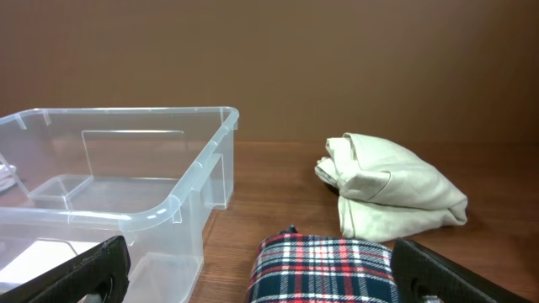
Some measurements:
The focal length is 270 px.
Find the gripper-frame vertical offset from the pointing axis to the plaid garment at 312,268. A rough figure will do.

Down: 124 mm

Checking alignment with the plaid garment at 312,268: does the arm go left or right?

Right

Which way, and how far, should the hand shift sideways to be centered on the white garment at 399,199? A rough figure will do.

Right: 163 mm

